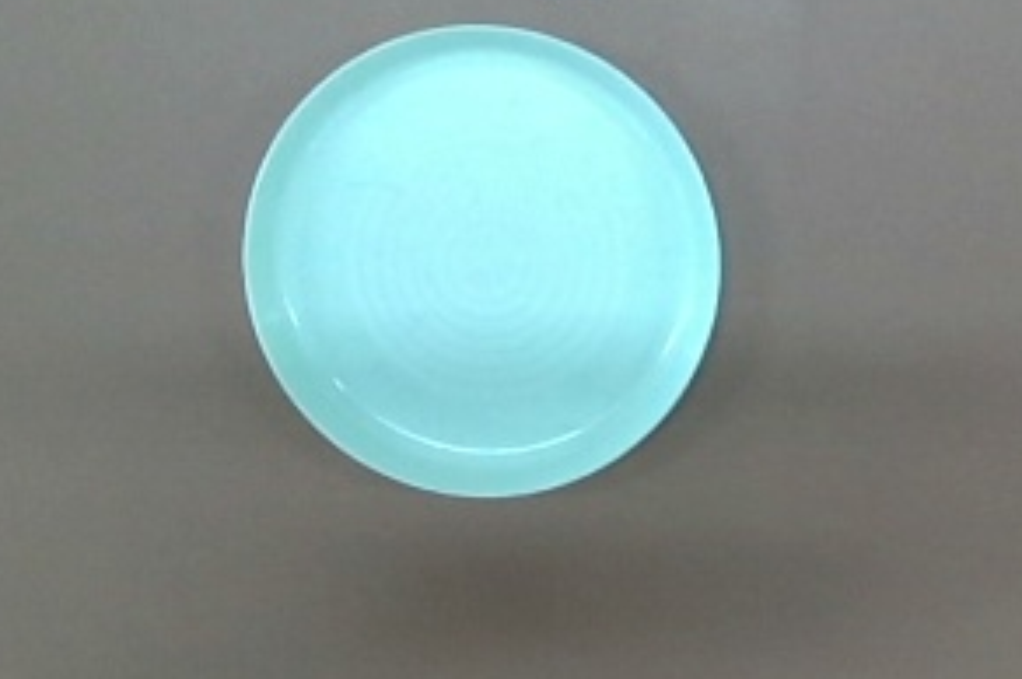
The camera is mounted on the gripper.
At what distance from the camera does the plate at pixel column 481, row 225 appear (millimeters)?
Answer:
540 mm.
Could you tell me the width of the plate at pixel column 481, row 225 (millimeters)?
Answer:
187 mm.
